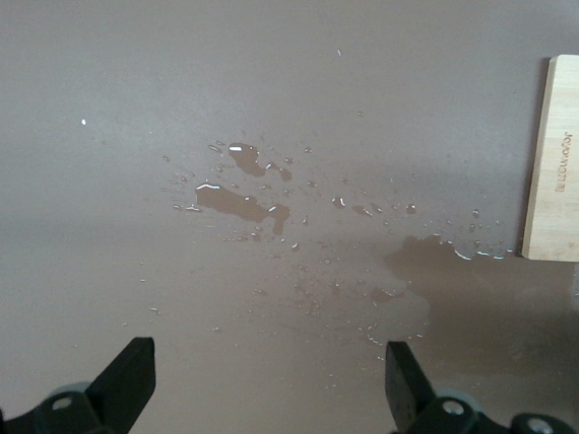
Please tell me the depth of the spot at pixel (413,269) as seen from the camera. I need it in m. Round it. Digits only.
0.49

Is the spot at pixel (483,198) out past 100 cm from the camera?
no

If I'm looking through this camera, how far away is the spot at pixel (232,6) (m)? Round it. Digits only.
0.45

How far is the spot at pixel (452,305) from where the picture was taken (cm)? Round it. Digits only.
50

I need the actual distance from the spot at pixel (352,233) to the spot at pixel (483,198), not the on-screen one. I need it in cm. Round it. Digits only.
16

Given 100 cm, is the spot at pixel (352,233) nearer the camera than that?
yes

